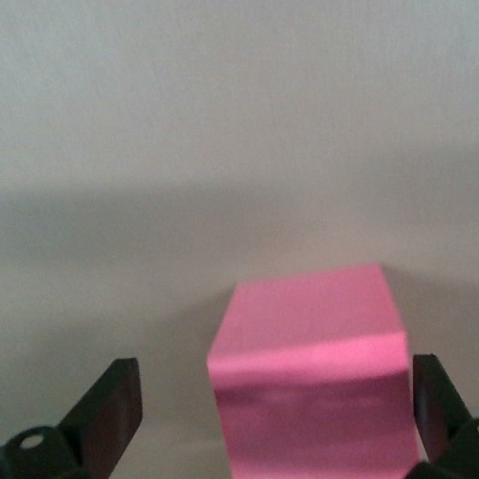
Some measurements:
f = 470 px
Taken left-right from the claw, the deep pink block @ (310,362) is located 1.1 cm to the right.
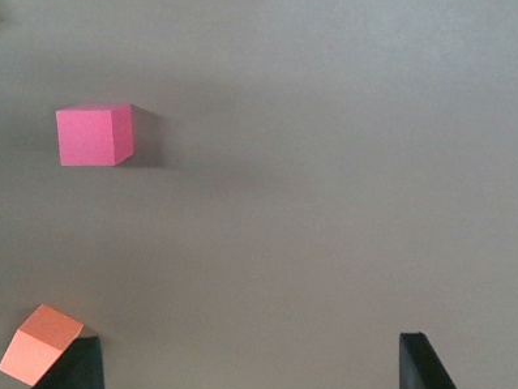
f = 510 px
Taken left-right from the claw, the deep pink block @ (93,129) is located 18.7 cm to the left.
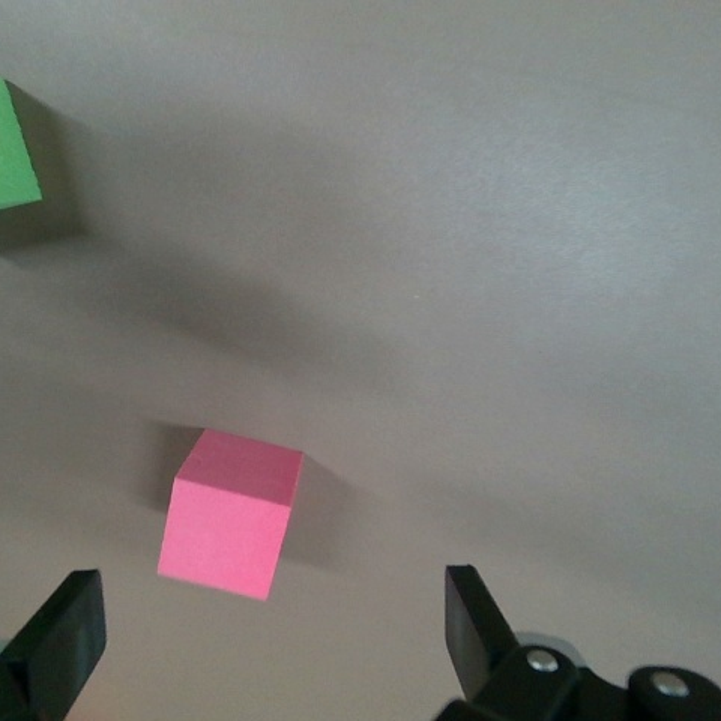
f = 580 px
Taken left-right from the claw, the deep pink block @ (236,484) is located 2.7 cm to the left.
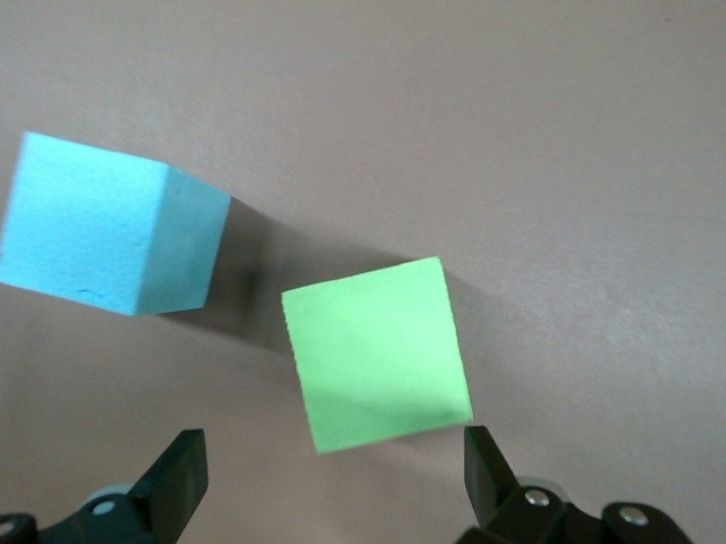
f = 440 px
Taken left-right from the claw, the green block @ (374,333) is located 1.4 cm to the right.
